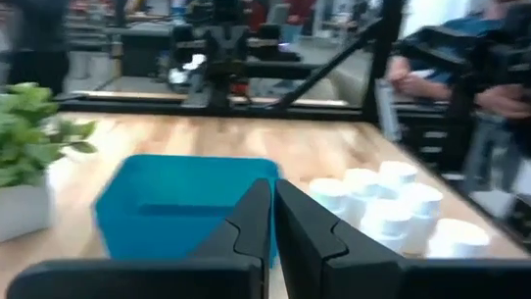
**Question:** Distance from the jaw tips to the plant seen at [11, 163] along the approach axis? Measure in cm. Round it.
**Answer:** 17 cm

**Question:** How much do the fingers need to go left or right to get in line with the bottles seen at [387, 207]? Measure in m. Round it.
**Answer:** right by 0.13 m

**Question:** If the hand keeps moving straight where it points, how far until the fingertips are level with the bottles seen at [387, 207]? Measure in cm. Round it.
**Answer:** 18 cm

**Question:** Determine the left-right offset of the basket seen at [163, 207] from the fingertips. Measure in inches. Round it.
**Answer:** left by 5 in

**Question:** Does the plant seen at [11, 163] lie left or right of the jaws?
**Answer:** left

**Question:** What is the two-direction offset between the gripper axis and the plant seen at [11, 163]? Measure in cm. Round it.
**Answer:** left by 23 cm, down by 7 cm

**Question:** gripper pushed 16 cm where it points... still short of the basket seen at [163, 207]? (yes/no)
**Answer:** yes

